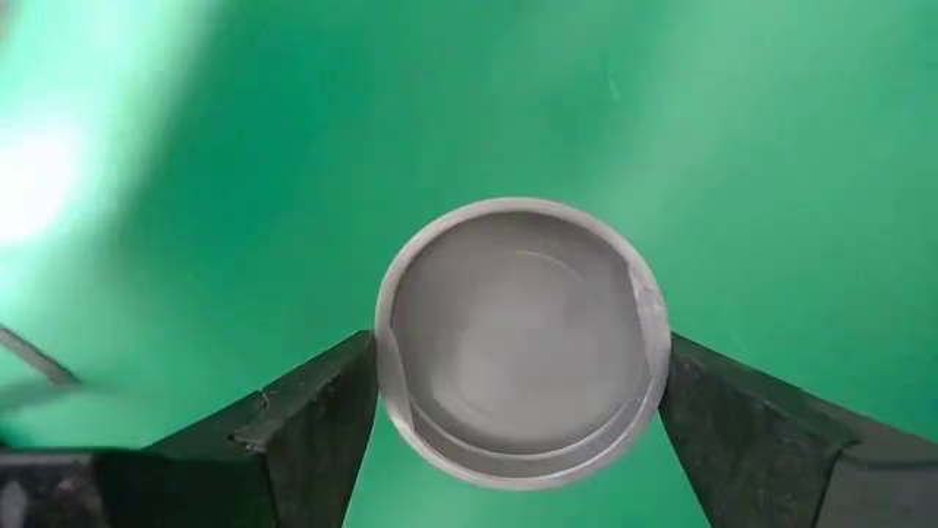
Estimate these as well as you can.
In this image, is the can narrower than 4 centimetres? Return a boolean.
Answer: false
